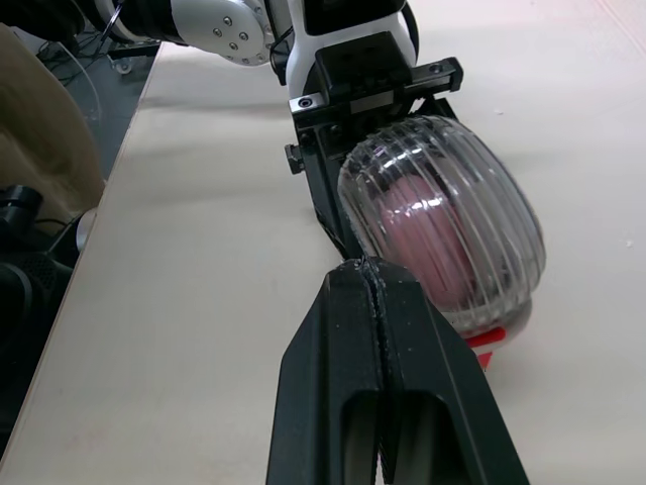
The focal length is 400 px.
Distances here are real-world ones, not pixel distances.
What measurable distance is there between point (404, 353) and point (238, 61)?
0.247 metres

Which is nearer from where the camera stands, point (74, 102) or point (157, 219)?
point (157, 219)

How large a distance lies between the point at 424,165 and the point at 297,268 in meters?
0.113

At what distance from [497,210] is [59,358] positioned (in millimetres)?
219

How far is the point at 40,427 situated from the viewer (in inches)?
7.20

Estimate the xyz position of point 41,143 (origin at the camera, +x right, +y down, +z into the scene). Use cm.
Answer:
(-59.2, -20.8, 81.7)

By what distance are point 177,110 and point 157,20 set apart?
69mm

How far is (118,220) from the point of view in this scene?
0.820 feet

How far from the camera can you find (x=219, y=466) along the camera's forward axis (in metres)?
0.164

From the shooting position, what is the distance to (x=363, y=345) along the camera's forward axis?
0.064 m

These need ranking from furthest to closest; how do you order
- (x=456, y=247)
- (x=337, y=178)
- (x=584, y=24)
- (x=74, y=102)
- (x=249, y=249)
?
1. (x=74, y=102)
2. (x=584, y=24)
3. (x=249, y=249)
4. (x=337, y=178)
5. (x=456, y=247)

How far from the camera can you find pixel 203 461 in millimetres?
166

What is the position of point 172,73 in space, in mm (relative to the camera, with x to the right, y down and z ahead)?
(-129, -144, 332)

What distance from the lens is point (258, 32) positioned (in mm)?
237

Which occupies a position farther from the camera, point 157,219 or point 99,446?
point 157,219

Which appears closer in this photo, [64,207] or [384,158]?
[384,158]

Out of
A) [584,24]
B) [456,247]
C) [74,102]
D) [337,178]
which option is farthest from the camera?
[74,102]

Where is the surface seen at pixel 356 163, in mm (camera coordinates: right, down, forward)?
(11, -27, 131)

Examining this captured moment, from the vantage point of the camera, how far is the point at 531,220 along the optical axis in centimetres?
11.0

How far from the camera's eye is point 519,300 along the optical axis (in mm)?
110

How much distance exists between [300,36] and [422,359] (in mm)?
152

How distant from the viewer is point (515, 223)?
0.353ft

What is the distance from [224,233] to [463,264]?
16.0 centimetres
